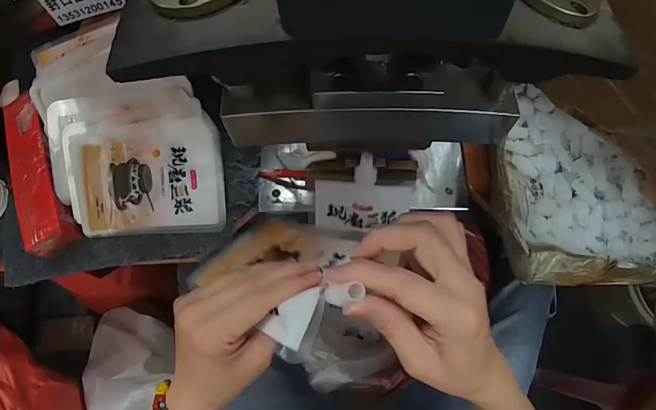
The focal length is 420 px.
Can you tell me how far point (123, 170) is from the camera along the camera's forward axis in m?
0.415

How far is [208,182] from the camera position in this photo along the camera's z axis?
41.7 centimetres

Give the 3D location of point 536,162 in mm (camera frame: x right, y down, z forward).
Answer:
(220, -52, 401)

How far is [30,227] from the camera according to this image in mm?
373

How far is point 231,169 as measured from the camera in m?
0.444

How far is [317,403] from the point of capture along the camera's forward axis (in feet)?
1.678

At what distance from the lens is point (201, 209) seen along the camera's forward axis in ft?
1.377

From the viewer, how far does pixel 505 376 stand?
243 mm

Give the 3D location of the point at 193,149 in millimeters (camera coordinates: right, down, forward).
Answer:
(-137, -61, 413)

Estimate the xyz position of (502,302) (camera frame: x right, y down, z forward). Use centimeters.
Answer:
(25.9, 13.4, 56.1)

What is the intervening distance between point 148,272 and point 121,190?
0.374 meters

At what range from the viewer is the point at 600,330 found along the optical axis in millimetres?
954

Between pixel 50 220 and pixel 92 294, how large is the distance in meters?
0.290

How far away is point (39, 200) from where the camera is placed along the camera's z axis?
1.267 feet

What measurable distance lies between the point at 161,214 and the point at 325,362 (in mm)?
309
